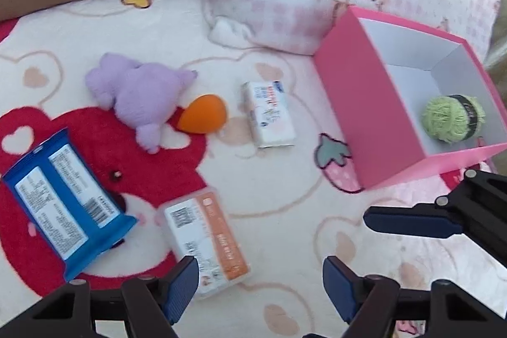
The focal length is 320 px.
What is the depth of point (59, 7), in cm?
30.4
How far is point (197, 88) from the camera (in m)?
0.34
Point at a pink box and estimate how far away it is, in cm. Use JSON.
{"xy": [381, 65], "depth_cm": 29.7}
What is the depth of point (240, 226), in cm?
31.2
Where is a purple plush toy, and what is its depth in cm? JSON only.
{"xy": [143, 91], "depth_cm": 28.2}
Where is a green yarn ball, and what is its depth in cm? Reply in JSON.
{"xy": [444, 118], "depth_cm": 40.4}
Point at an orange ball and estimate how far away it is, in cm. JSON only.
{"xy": [204, 116], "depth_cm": 31.3}
